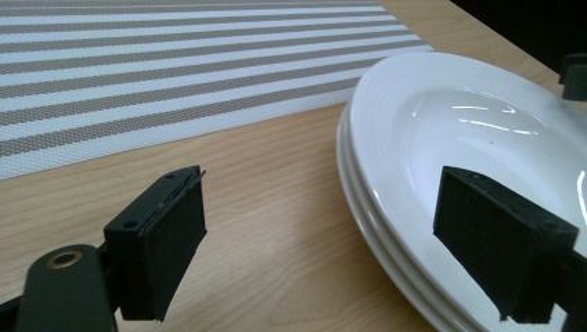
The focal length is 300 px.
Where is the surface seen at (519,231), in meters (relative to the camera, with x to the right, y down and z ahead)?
(0.049, 0.014, 0.065)

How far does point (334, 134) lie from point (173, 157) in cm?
11.0

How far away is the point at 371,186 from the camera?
129 mm

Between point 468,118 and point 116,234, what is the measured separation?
9.17 inches

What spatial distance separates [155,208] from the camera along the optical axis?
70mm

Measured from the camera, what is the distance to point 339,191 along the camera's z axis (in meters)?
0.19

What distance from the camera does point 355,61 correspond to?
288mm

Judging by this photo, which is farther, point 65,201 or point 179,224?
point 65,201

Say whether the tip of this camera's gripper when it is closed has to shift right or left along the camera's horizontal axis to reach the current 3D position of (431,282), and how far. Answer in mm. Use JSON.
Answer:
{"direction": "right", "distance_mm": 42}

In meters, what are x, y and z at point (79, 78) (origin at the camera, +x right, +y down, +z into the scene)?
(-0.140, -0.058, 0.195)

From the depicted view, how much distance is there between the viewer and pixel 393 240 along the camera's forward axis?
123 mm

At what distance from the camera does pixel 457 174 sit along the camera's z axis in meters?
0.09

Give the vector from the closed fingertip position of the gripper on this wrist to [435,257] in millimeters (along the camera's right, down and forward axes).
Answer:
(46, 29, 5)

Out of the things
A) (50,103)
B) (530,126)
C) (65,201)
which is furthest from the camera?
(530,126)

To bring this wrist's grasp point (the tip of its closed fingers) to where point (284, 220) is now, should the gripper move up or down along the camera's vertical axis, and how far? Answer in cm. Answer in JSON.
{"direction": "down", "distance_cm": 2.3}

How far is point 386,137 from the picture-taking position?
159 mm

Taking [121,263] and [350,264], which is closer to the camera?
[121,263]

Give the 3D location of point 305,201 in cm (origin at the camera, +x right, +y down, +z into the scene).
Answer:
(0.7, 2.1, 17.8)

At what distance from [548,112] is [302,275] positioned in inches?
8.48

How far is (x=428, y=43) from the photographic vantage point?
35.5 cm

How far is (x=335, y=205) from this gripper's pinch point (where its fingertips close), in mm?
72

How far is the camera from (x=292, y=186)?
0.602ft

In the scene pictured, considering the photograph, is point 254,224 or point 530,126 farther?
point 530,126

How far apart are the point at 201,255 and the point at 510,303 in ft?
0.40

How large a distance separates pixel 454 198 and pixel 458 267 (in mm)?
49

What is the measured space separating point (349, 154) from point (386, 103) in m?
0.05

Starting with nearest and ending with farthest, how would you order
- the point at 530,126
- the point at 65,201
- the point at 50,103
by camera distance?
the point at 65,201 < the point at 50,103 < the point at 530,126
